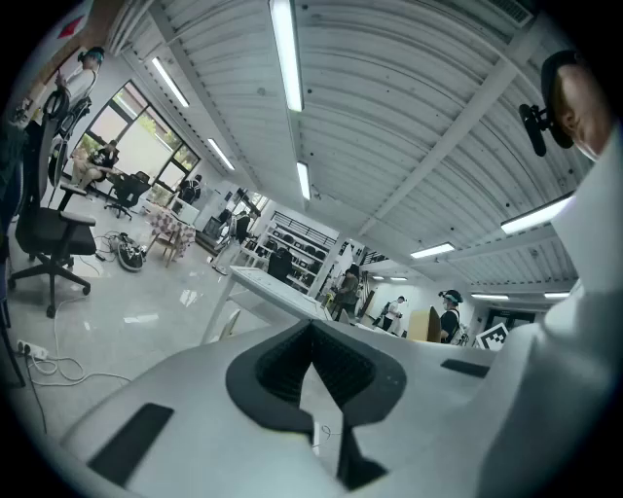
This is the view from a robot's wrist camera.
Seen from the camera, the spot at (200, 151) lies at a depth of 3.81 m.
Relative to the camera, the spot at (390, 143) sits at a depth of 1.57 m.
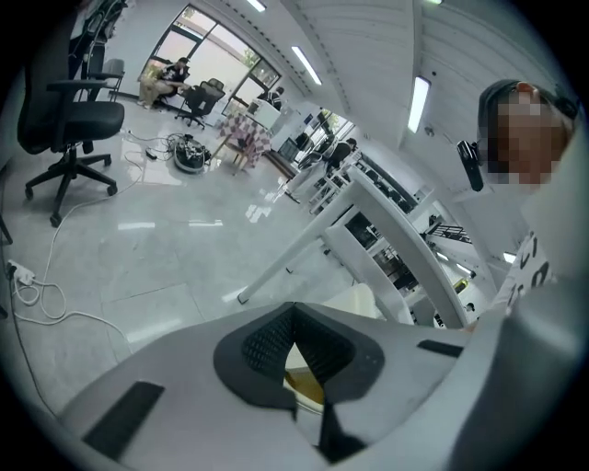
Seen from the camera, the spot at (278, 274) lies at a depth of 1.04 m.
Relative to the camera, the spot at (304, 292) sits at a depth of 1.07 m.
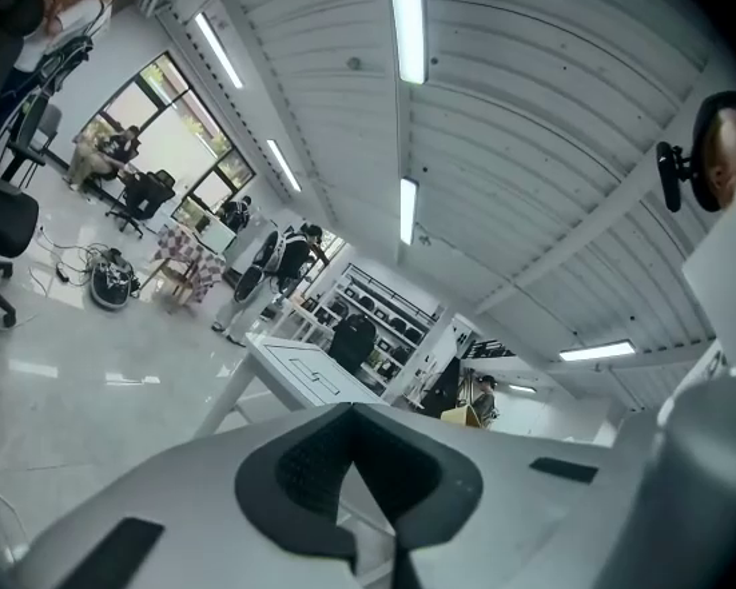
Seen from the camera, the spot at (452, 265) lies at a depth of 3.51 m.
Relative to the camera, the spot at (194, 335) sits at a depth of 1.50 m.
